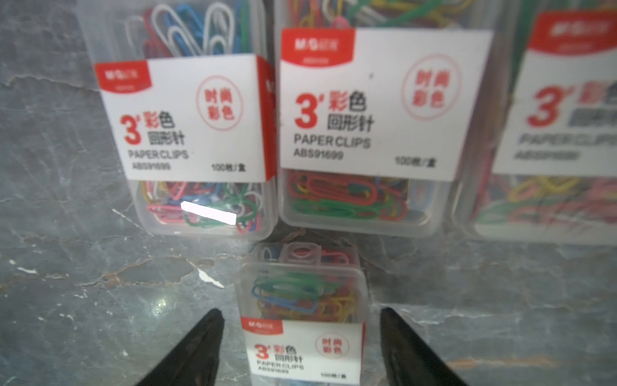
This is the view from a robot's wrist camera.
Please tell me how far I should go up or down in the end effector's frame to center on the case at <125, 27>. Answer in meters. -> 0.100 meters up
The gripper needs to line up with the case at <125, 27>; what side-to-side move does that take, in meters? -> 0.052 meters left
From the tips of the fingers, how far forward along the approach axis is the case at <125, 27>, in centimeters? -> 1.2 centimeters
